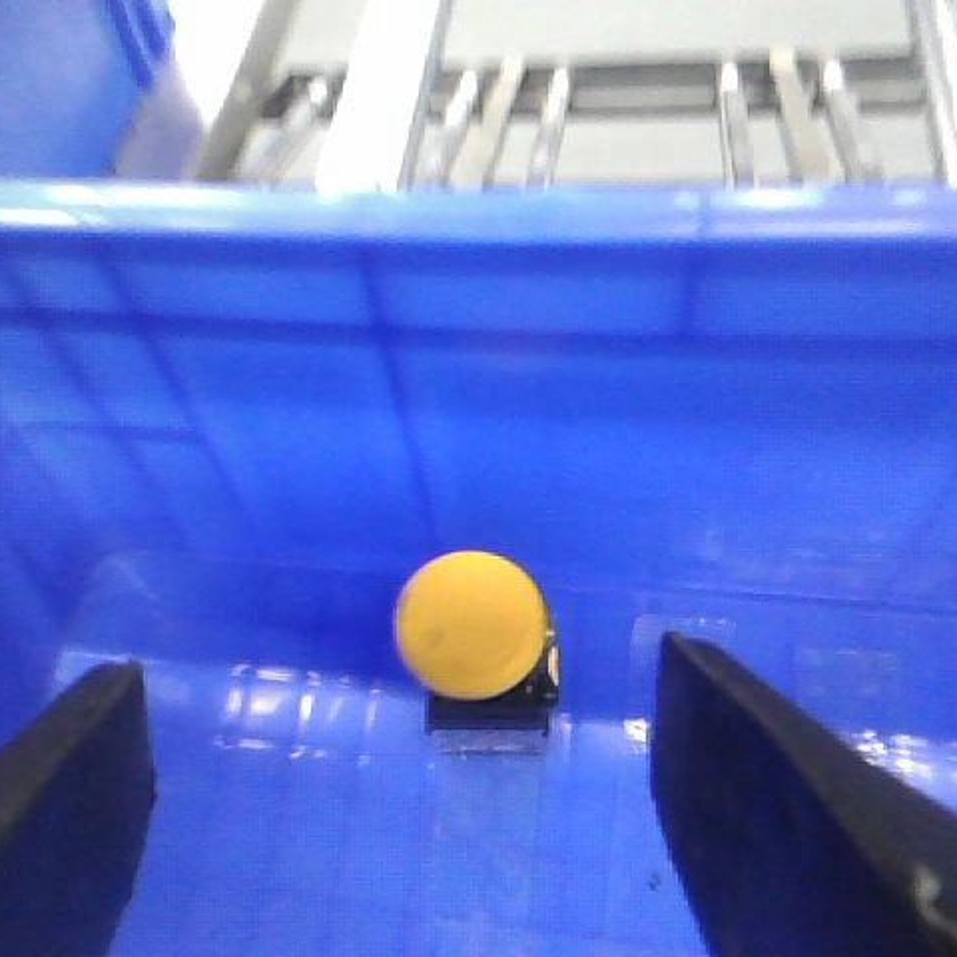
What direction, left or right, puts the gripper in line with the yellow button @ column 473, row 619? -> It's right for the yellow button @ column 473, row 619.
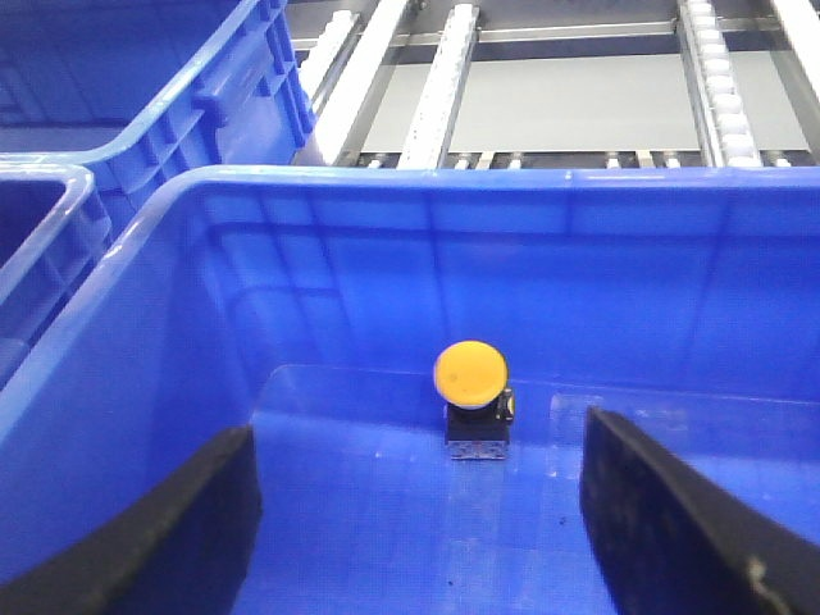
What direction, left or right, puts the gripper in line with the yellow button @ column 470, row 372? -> It's right for the yellow button @ column 470, row 372.
